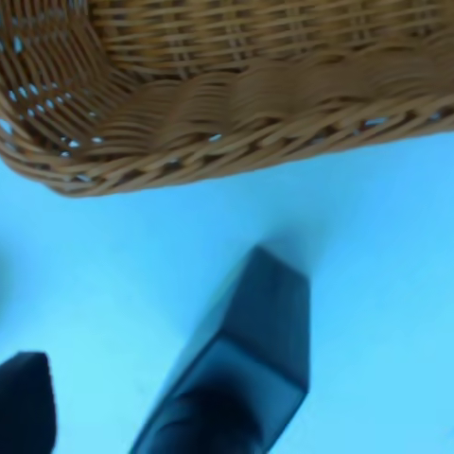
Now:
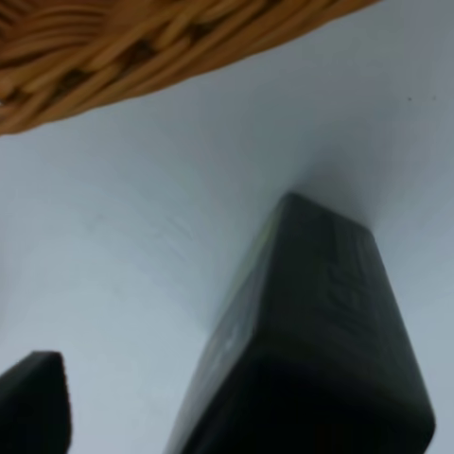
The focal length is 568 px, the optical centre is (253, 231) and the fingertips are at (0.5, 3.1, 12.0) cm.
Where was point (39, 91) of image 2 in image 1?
[113, 178]
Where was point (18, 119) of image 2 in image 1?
[97, 190]
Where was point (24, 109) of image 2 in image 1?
[102, 185]
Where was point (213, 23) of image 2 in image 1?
[218, 155]
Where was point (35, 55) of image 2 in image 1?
[112, 155]
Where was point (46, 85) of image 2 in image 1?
[118, 175]
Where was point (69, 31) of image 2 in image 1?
[133, 143]
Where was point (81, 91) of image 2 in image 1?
[137, 181]
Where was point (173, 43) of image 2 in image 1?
[193, 163]
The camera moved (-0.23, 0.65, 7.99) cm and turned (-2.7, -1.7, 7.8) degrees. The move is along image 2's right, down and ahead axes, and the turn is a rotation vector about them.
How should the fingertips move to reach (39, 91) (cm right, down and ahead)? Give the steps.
Same point in image 1: (113, 178)
Lens distortion: small
Corrected for the turn = (113, 178) rotated by (2.7, 1.7, -7.8) degrees = (122, 170)
Disparity in x = 122 - 39 = 83 px
Pixels from centre = 122 - 253 = -131 px
Depth = (focal length · move right - pixels from centre · move ahead) / disparity = (568 · (-0.23) - (-131) · 7.99) / 83 = (-130.64 - (-1046.69)) / 83 = 916.05 / 83 = 11.0 cm
Right of the camera = (x - centre x) · depth / focal length = (39 - 253) · 11.0 / 568 = -4.1 cm
Down from the camera = (y - centre y) · depth / focal length = (91 - 231) · 11.0 / 568 = -2.7 cm
From the fingertips = (right, down, depth) - fingertips = (-4.1, -2.7, 11.0) - (0.5, 3.1, 12.0) = (-4.6, -5.8, -1.0) cm
Between the fingers? no
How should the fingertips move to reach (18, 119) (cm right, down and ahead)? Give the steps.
Same point in image 1: (97, 190)
Lens distortion: small
Corrected for the turn = (97, 190) rotated by (2.7, 1.7, -7.8) degrees = (109, 184)
Disparity in x = 109 - 18 = 91 px
Pixels from centre = 109 - 253 = -144 px
Depth = (focal length · move right - pixels from centre · move ahead) / disparity = (568 · (-0.23) - (-144) · 7.99) / 91 = (-130.64 - (-1150.56)) / 91 = 1019.92 / 91 = 11.2 cm
Right of the camera = (x - centre x) · depth / focal length = (18 - 253) · 11.2 / 568 = -4.6 cm
Down from the camera = (y - centre y) · depth / focal length = (119 - 231) · 11.2 / 568 = -2.2 cm
From the fingertips = (right, down, depth) - fingertips = (-4.6, -2.2, 11.2) - (0.5, 3.1, 12.0) = (-5.1, -5.3, -0.8) cm
Between the fingers? no
